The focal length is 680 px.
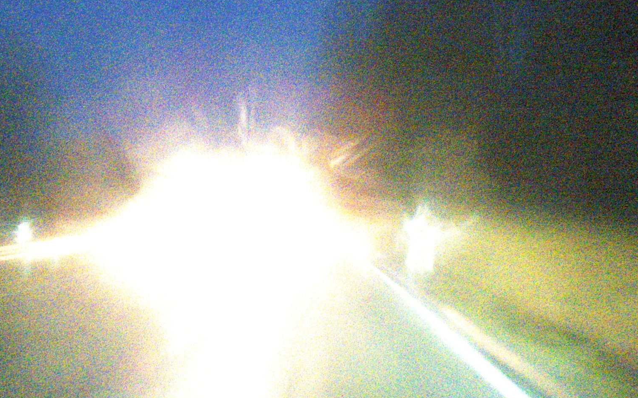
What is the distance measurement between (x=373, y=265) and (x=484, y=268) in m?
4.65

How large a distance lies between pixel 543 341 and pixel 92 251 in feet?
65.7

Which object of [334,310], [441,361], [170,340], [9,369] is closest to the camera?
[9,369]

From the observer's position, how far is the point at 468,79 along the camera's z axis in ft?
102

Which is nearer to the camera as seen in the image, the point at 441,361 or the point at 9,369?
the point at 9,369

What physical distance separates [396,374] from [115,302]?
6.10m

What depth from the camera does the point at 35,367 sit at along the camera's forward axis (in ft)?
21.6

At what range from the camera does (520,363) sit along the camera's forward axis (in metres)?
6.74

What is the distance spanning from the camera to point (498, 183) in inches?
865

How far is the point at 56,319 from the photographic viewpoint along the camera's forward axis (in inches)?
371

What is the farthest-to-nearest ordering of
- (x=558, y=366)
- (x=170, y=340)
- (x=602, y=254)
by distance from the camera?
(x=602, y=254) → (x=170, y=340) → (x=558, y=366)

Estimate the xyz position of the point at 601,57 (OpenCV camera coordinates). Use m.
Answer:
(6.38, -3.05, 15.33)

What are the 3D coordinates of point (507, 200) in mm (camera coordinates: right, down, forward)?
(6195, 36, 22236)

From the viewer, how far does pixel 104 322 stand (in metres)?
9.06

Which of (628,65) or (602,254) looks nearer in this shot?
(602,254)

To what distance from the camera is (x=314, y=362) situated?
6.90 meters

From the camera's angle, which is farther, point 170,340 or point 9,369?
point 170,340

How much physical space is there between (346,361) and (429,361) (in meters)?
0.92

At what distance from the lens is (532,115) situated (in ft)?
74.2

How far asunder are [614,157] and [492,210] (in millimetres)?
8591

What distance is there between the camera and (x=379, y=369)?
6.66m

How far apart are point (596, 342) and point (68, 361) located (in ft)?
18.5

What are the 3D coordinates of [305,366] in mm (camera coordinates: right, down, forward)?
(-139, 1615, 6889)
